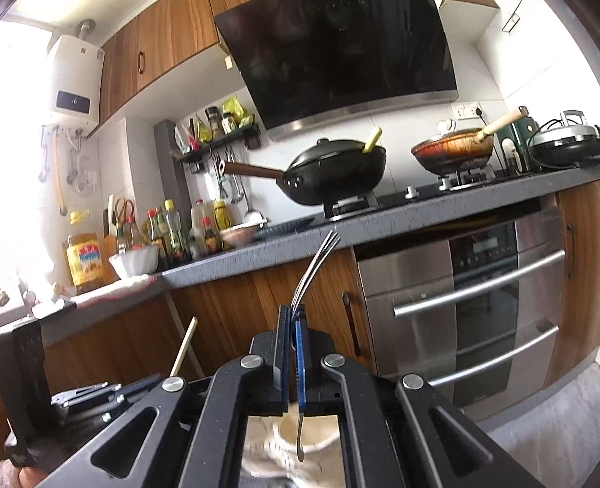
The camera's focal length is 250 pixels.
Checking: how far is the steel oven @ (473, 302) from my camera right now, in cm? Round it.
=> 44 cm.
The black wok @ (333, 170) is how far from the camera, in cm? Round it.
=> 62 cm.
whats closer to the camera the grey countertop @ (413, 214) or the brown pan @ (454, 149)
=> The grey countertop.
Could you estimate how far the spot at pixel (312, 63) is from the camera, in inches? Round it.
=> 31 in.
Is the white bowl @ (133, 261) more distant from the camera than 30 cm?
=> Yes.
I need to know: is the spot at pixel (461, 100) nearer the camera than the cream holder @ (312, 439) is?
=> No.
